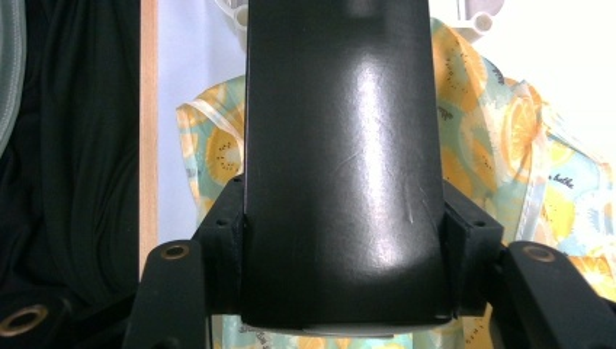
What's the distance to the spot at pixel [349, 79] from the camera position? No need to be exact.
Answer:
85 mm
Tell me which of the spot at pixel [175, 16] and the spot at pixel [263, 306] sits nearer to the lens.
Answer:
The spot at pixel [263, 306]
Looking at this photo, what's the depth of the spot at pixel [387, 166]? No need to be exact.
Answer:
82 mm
What is the distance between the camera and the spot at pixel [422, 105]? No need to be exact.
Answer:
86 mm
Camera distance of the spot at pixel [336, 125]? No need to be exact.
Answer:
83 mm
If I'm looking through this camera, how far away is the spot at pixel [387, 82]? No need to be exact.
Answer:
85 mm
If I drew a straight line from the spot at pixel [387, 166] to the spot at pixel [349, 79], how long would it be? No need to be exact.
Answer:
26 mm
